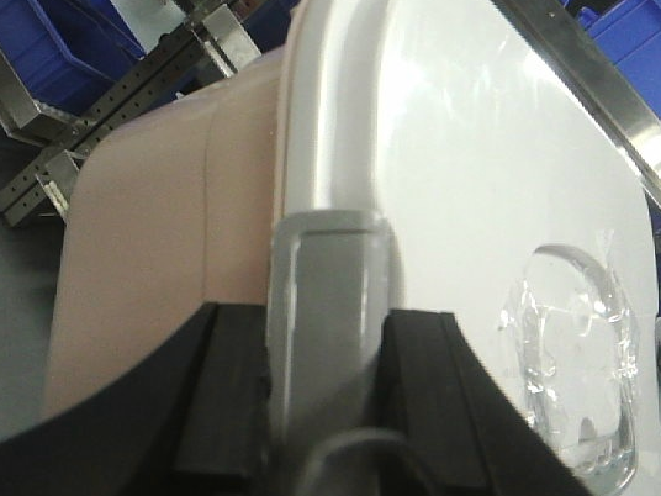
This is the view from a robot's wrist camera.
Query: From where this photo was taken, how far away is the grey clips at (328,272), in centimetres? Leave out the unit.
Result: 11
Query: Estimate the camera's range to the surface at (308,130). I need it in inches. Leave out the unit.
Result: 5
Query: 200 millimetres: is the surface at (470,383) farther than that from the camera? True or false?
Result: false
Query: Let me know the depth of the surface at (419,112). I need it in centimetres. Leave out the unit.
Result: 14
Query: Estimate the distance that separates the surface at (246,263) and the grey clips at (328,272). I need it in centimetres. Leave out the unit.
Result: 4
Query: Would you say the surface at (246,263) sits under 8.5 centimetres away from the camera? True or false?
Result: false
